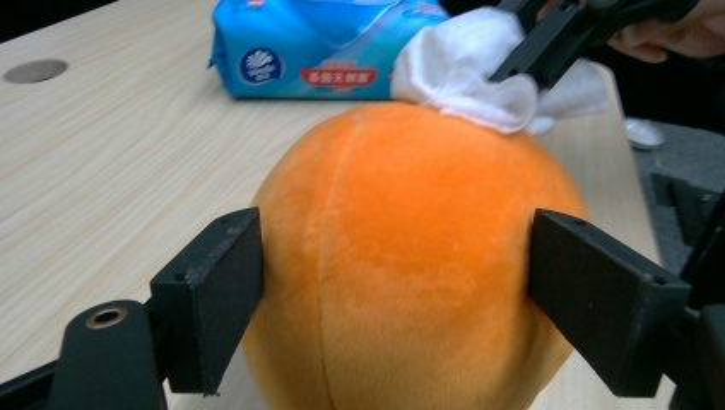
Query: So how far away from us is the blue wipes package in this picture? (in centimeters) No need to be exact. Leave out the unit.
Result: 28
